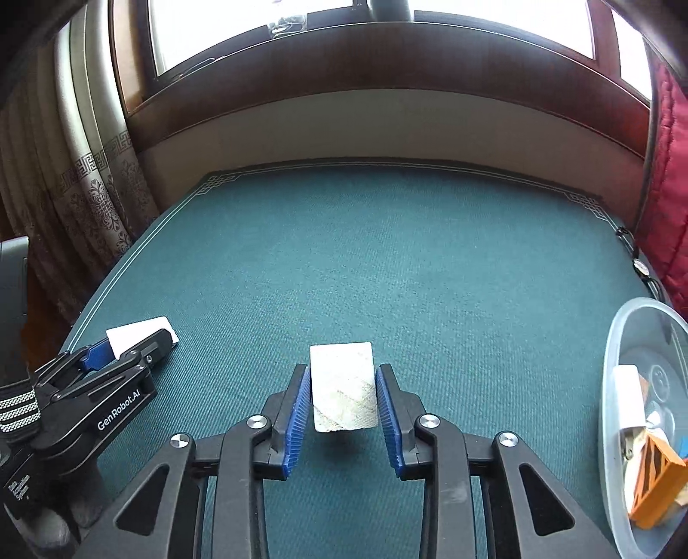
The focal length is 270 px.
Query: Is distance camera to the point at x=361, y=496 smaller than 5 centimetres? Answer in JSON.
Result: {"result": false}
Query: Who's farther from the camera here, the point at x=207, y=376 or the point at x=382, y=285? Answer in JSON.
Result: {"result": "point at x=382, y=285"}
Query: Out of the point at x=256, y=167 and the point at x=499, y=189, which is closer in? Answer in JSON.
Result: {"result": "point at x=499, y=189"}
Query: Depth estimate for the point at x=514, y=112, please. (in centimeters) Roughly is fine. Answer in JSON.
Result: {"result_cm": 26}
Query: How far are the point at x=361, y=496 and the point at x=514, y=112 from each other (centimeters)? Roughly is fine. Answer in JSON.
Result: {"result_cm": 48}
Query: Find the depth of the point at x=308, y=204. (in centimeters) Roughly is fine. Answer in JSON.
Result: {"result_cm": 30}
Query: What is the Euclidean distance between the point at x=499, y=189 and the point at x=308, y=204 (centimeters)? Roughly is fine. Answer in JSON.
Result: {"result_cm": 26}
